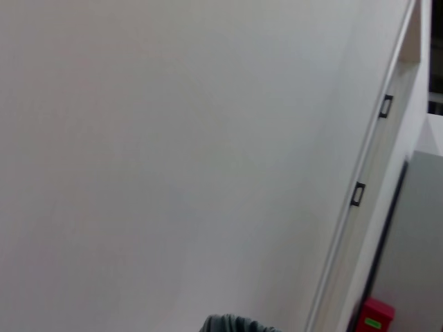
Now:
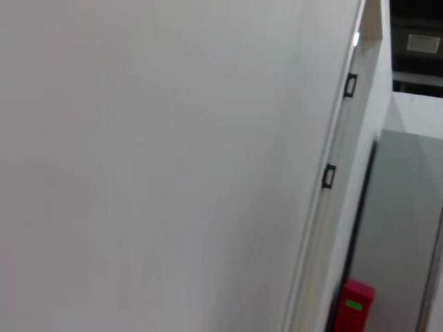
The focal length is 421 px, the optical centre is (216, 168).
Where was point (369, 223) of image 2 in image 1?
[395, 242]
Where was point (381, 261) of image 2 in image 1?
[403, 282]
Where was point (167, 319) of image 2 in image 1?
[207, 314]
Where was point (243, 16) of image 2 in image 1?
[295, 48]
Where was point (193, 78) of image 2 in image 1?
[249, 103]
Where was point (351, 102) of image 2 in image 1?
[386, 122]
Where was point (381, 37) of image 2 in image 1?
[420, 61]
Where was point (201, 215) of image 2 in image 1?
[243, 223]
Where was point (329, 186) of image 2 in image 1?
[357, 204]
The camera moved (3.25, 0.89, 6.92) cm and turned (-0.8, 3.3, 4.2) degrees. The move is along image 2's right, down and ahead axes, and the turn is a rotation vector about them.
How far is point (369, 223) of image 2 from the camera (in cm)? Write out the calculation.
Same point in image 1: (395, 242)
Lens distortion: small
Without the rotation = (395, 242) rotated by (0.8, -3.3, -4.2) degrees = (371, 222)
Parallax in x = 371 − 369 = 2 px, too small to triangulate
Estimated depth ≈ 274.1 cm
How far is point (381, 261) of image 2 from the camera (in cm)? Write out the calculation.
Same point in image 1: (403, 282)
Lens distortion: small
Without the rotation = (403, 282) rotated by (0.8, -3.3, -4.2) degrees = (381, 260)
Parallax in y = 260 − 261 = -1 px, too small to triangulate
Estimated depth ≈ 270.4 cm
